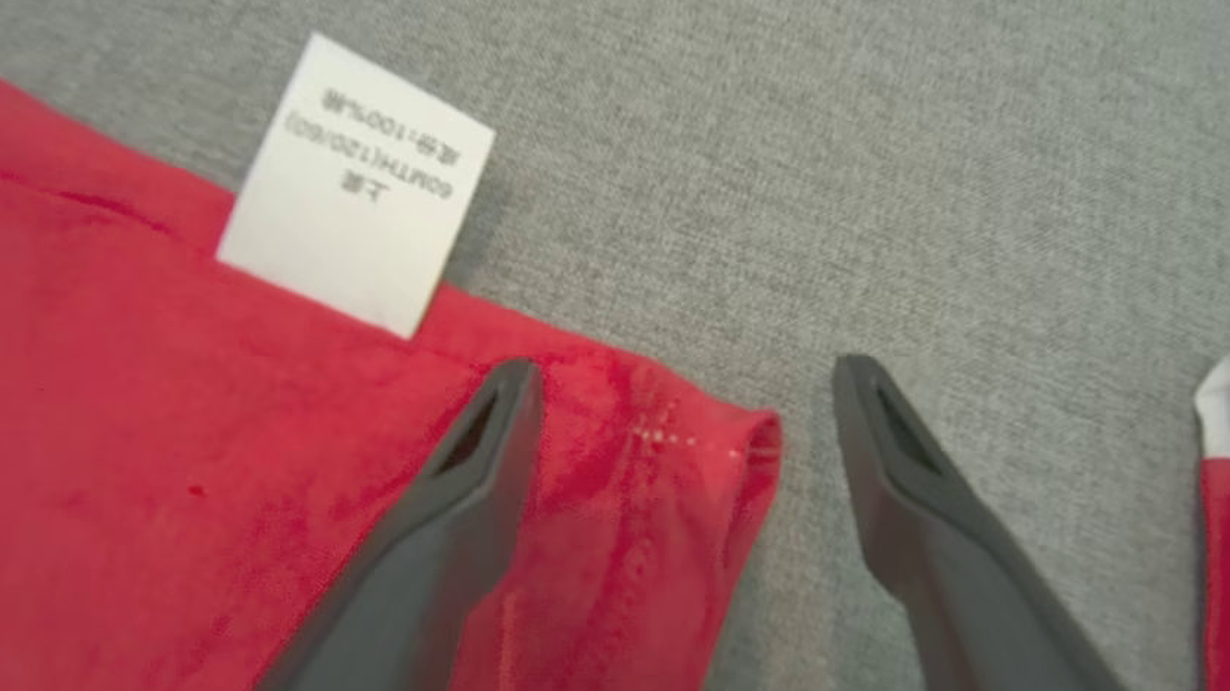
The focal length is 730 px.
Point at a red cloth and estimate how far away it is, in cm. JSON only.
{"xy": [71, 448], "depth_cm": 9.5}
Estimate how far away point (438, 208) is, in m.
0.100
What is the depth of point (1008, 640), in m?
0.064
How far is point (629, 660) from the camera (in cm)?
9.8
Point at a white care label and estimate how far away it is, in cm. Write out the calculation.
Position in the image: (372, 153)
Edge pixels: (313, 297), (406, 81)
Apparent size = √((406 − 313)² + (297 − 81)²) = 235 px
True size ≈ 3.2 cm
Distance from the camera = focal length × true size / apparent size = 730 × 3.2 / 235 = 9.9 cm
